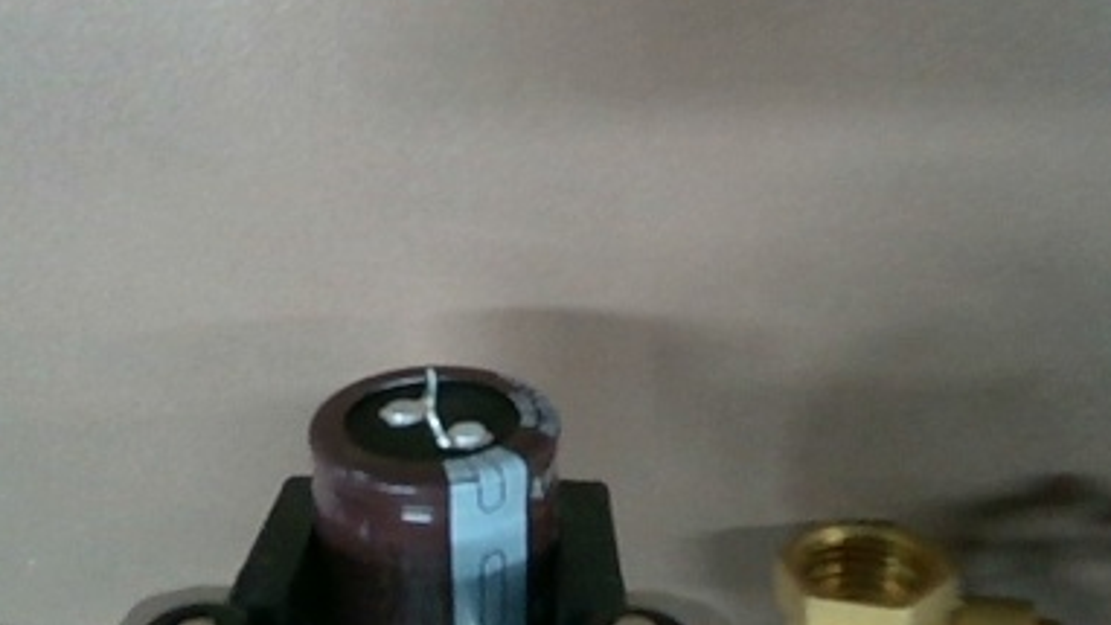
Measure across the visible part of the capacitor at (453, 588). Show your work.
Actual size: about 2.5 cm
Endpoints: (330, 588), (539, 588)
Size in the image = 539 - 330 = 209 px
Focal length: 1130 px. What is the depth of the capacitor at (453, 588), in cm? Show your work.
Depth = focal length * actual size / size in the image = 1130 * 2.5 / 209 = 13.5 cm
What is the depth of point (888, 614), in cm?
16.1
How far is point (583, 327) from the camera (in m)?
0.184
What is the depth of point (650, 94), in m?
0.176
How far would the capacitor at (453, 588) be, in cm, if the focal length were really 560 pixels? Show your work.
Depth = focal length * actual size / size in the image = 560 * 2.5 / 209 = 6.7 cm
